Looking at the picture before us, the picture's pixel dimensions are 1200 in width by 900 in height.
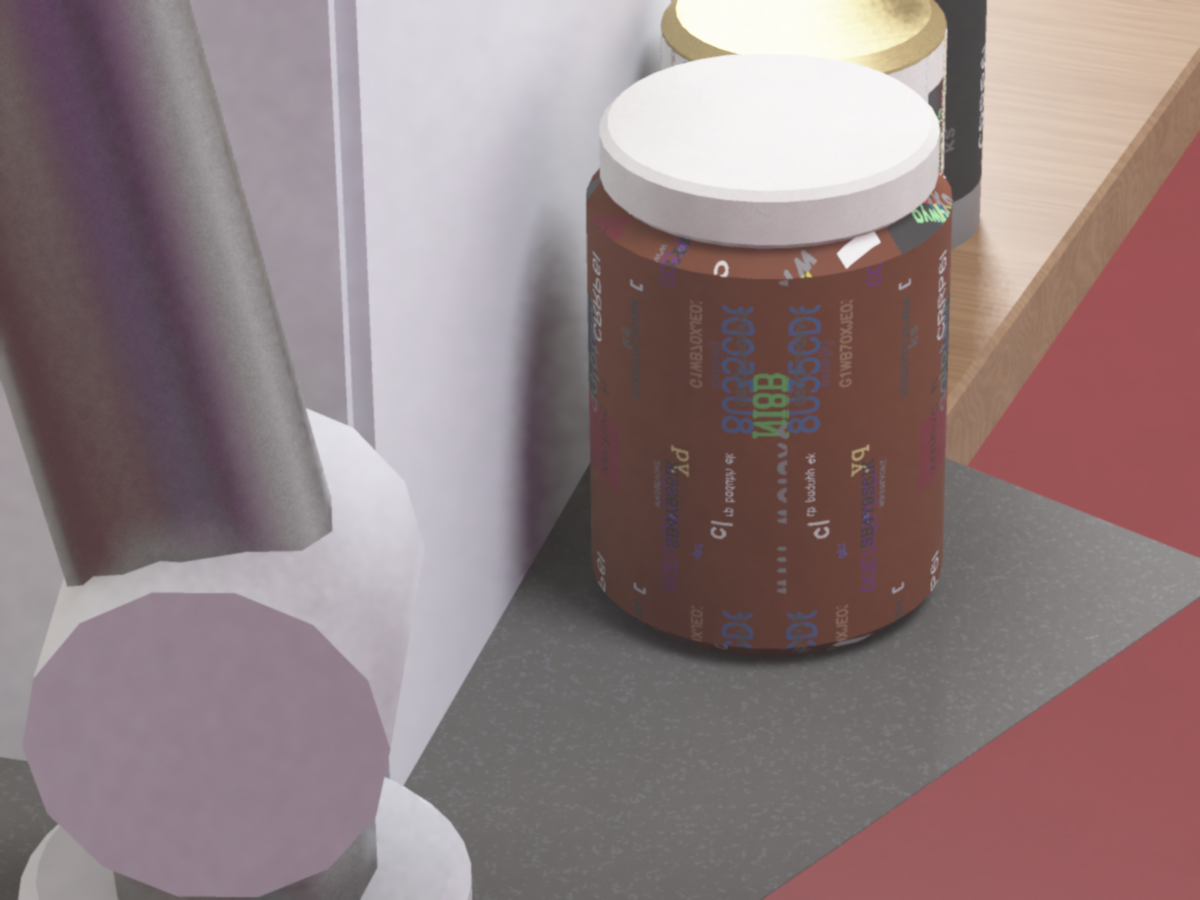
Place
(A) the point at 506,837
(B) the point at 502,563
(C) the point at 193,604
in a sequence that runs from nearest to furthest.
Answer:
(C) the point at 193,604 < (A) the point at 506,837 < (B) the point at 502,563

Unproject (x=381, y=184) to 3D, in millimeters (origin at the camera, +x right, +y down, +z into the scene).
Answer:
(-47, -57, 966)

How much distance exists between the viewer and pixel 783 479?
1056mm

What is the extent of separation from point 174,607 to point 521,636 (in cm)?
23.3

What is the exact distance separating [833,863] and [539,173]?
1.406 meters

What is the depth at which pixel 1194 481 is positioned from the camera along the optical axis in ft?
9.253

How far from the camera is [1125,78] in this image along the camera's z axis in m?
1.379

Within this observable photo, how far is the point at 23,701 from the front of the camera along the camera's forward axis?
104.3cm

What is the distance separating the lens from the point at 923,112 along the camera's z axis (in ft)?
3.480

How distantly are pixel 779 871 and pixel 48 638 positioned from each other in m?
0.198

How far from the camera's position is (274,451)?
883 millimetres

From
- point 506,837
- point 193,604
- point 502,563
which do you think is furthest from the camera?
point 502,563

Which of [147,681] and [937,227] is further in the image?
[937,227]

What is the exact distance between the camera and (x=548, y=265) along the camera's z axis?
110.8 cm

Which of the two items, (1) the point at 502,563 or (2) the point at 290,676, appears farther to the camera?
(1) the point at 502,563

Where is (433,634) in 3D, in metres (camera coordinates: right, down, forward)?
(-0.039, 0.043, 1.049)

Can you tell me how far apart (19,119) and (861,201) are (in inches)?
10.13

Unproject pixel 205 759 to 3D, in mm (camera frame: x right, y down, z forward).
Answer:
(-79, 62, 890)

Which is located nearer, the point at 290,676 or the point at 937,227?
the point at 290,676

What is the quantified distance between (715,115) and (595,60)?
7.5cm

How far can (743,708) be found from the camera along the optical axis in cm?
106.7

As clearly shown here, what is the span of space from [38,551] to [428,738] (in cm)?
10.5

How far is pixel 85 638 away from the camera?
877 millimetres
